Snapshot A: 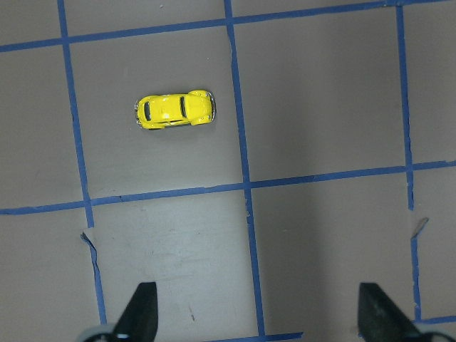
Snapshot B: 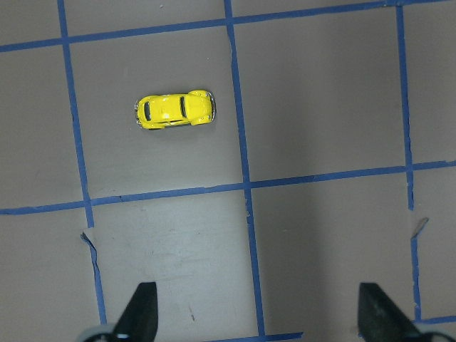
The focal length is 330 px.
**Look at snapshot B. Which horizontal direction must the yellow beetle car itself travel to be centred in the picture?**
right

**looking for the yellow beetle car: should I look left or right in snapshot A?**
left

